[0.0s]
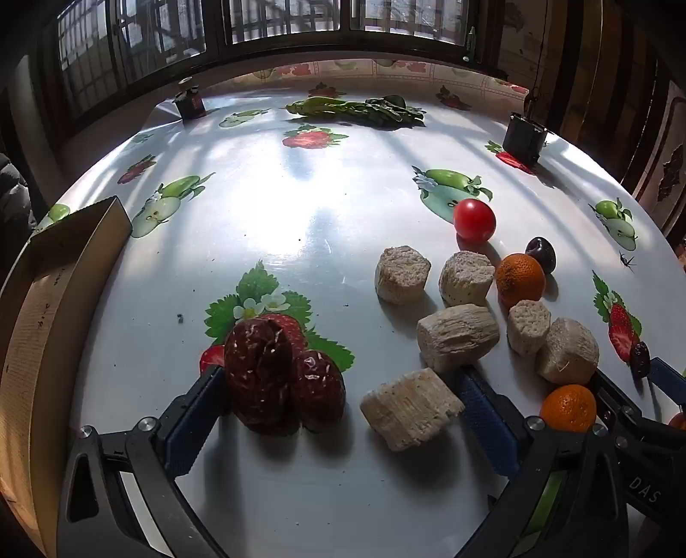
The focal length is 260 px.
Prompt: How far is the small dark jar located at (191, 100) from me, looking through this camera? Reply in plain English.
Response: 14.2 inches.

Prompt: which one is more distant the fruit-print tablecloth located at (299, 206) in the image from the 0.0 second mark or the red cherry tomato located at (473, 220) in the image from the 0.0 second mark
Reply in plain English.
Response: The fruit-print tablecloth lies farther out.

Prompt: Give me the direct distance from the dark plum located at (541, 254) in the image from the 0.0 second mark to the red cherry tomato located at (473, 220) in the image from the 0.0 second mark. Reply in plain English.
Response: Just about 2.0 inches.

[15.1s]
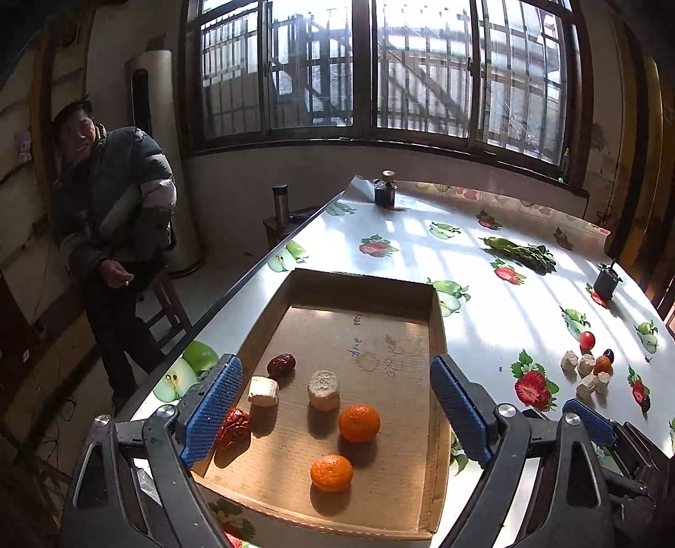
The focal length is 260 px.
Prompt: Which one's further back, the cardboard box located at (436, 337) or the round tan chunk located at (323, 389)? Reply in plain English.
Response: The cardboard box is the more distant one.

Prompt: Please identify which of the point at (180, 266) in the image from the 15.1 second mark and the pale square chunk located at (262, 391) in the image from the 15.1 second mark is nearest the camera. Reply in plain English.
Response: I'd say the pale square chunk located at (262, 391) in the image from the 15.1 second mark.

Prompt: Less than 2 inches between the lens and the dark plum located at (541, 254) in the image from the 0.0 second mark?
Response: Nope

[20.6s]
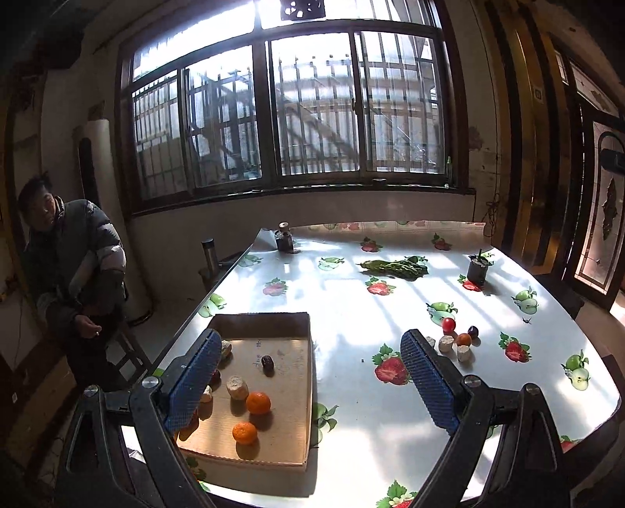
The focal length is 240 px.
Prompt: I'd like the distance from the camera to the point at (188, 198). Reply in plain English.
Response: Estimated at 60.8 inches.

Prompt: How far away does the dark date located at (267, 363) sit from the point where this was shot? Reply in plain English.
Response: The dark date located at (267, 363) sits about 14.0 inches away.

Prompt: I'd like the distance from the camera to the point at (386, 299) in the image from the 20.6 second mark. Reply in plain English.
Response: 20.1 inches from the camera.

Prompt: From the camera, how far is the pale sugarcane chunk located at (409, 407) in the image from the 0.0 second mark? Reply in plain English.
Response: Estimated at 3.0 inches.

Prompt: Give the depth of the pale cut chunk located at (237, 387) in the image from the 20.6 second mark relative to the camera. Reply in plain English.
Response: Roughly 11.6 inches.

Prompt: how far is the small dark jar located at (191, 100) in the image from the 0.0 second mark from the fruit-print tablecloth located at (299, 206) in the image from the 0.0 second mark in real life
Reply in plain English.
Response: About 18.1 inches apart.

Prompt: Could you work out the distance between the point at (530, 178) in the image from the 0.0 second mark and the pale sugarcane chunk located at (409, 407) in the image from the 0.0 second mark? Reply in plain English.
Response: Best guess: 11.7 inches.

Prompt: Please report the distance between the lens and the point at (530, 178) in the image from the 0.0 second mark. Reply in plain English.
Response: Approximately 8.9 inches.

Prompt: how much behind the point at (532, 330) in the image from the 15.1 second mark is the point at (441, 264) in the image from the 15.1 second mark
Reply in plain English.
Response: Just about 5.5 inches.

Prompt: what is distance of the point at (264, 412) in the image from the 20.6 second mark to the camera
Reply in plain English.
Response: Looks like 10.7 inches.

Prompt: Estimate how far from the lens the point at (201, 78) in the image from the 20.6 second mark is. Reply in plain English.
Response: Somewhere near 46.7 inches.

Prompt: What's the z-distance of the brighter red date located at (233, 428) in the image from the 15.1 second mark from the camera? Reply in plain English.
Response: Around 7.2 inches.

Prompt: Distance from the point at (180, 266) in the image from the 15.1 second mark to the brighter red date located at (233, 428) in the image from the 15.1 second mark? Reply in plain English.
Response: My estimate is 70.9 inches.

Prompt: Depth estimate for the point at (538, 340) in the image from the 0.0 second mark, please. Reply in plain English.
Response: It's about 3.7 inches away.

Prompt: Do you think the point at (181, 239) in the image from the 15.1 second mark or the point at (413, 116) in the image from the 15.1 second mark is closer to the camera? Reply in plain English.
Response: The point at (413, 116) in the image from the 15.1 second mark is closest.

